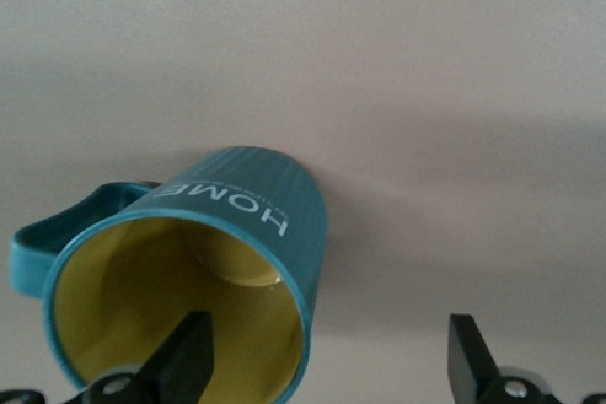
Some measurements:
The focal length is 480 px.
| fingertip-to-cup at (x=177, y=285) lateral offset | Left: 7.6 cm. |
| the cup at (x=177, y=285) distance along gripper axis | 5.6 cm. |
